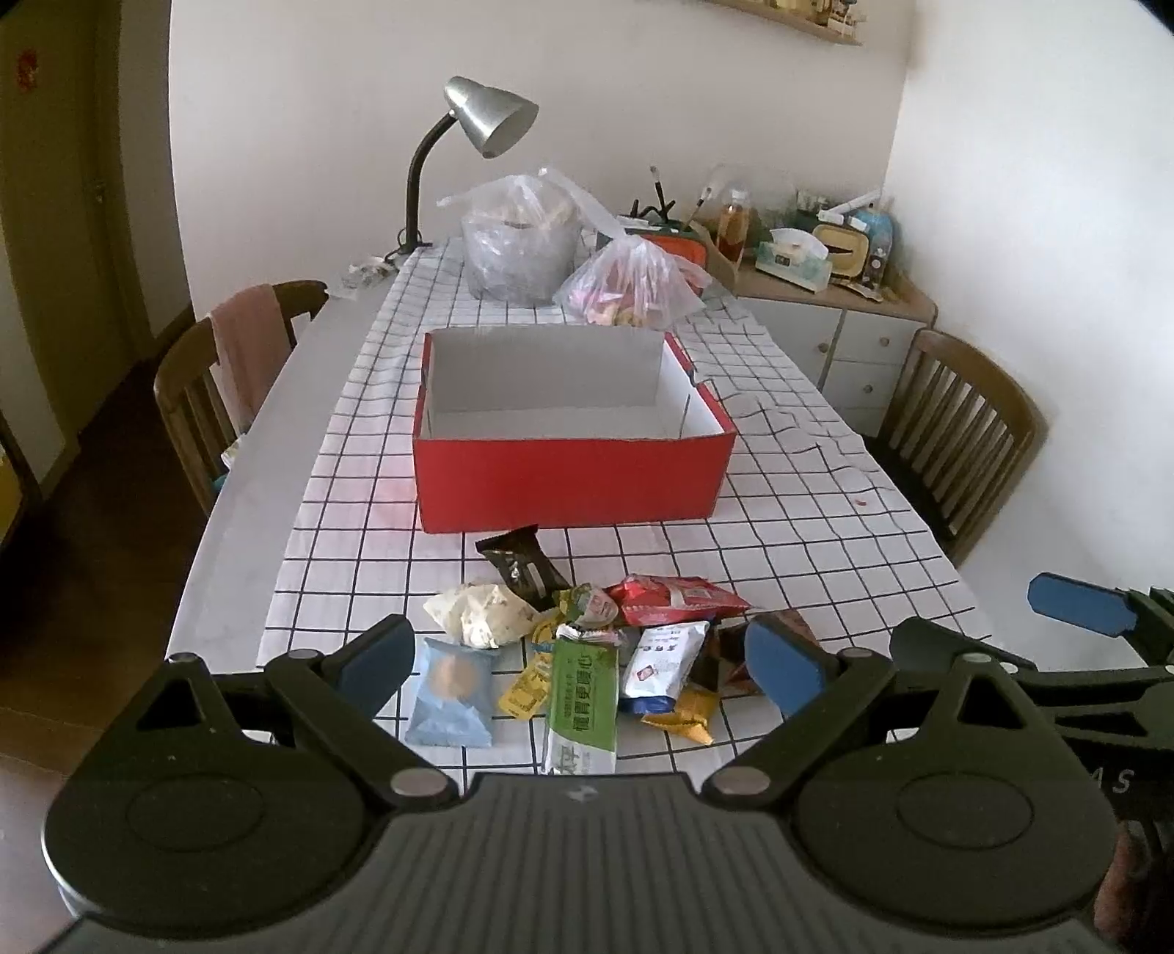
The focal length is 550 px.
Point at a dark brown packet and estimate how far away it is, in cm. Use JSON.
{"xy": [527, 571], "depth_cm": 43.6}
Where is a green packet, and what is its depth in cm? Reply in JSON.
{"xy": [585, 671], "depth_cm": 36.7}
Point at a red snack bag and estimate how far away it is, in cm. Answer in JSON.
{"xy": [650, 601], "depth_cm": 36.4}
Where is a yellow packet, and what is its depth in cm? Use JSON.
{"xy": [695, 707], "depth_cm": 36.1}
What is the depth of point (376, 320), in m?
0.815
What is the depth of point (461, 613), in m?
0.395
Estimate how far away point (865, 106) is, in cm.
105.8
